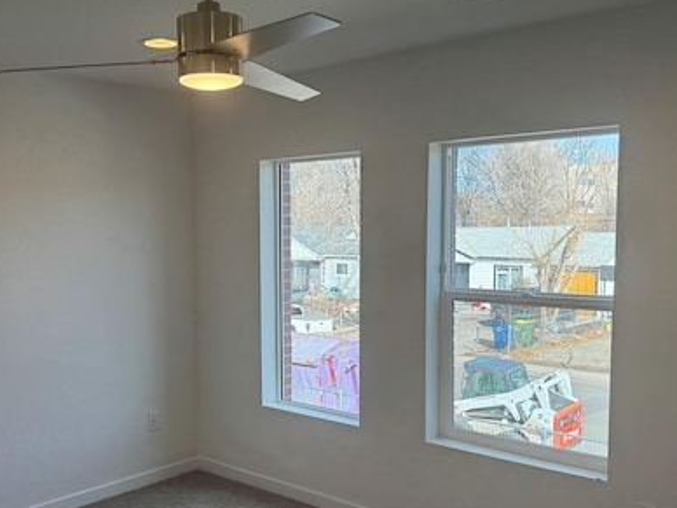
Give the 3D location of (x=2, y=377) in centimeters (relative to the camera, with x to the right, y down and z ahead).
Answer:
(-172, 63, 372)

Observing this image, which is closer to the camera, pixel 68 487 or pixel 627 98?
pixel 627 98

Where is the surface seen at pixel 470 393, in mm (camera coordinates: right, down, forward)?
(631, 678, 3744)

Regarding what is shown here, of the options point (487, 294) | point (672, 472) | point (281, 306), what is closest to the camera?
point (672, 472)

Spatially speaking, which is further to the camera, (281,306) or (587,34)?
(281,306)

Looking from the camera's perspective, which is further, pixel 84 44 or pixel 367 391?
pixel 367 391

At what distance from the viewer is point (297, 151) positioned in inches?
165

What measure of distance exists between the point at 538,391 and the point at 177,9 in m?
2.26

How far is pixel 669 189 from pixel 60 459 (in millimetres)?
3213

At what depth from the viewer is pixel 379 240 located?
3.88 metres

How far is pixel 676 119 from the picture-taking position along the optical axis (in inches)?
120

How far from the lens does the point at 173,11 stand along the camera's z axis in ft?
9.49

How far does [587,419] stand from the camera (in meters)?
3.39

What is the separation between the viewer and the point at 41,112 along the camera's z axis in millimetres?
3868

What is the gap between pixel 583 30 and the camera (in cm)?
324

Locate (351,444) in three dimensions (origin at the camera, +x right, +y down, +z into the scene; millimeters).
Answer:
(67, 1014, 4037)

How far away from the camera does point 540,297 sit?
137 inches

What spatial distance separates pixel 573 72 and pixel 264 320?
2.12 m

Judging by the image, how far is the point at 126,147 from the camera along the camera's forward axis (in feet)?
14.1

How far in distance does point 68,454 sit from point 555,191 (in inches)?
112

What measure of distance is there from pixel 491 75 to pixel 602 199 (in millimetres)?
721

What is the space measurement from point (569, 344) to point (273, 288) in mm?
1746

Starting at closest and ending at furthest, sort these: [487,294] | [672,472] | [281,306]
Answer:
[672,472]
[487,294]
[281,306]
